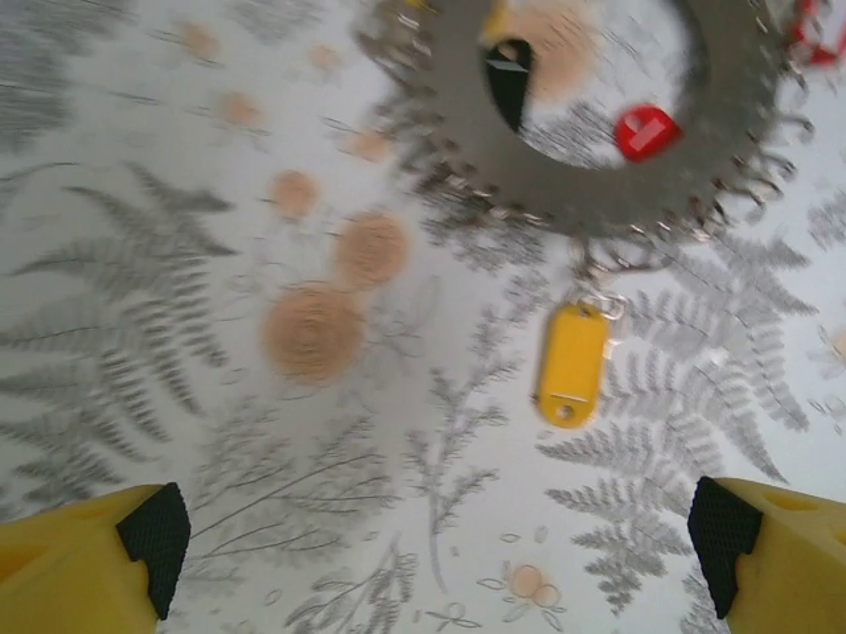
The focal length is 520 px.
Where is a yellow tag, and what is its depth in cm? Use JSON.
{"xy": [571, 363], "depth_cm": 20.0}
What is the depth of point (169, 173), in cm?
21.3
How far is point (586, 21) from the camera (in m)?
0.206
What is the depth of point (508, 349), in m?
0.204
